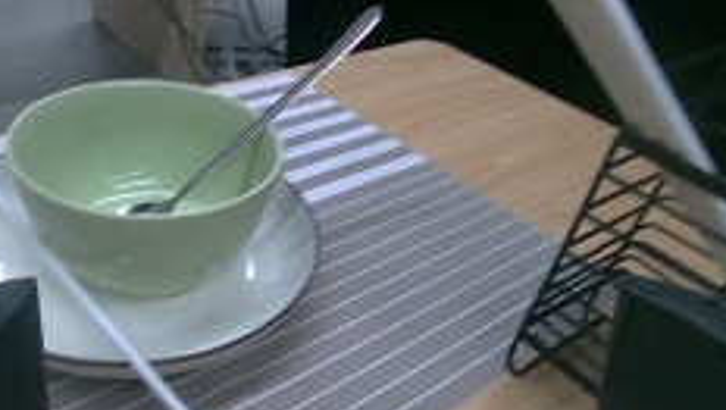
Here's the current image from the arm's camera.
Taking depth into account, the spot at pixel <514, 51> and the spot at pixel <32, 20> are 1412 mm apart.
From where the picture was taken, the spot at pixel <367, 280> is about 359 mm away.
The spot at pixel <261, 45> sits 1985 mm from the camera.
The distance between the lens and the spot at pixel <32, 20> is 1940 mm.
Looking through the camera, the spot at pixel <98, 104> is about 328 mm away.
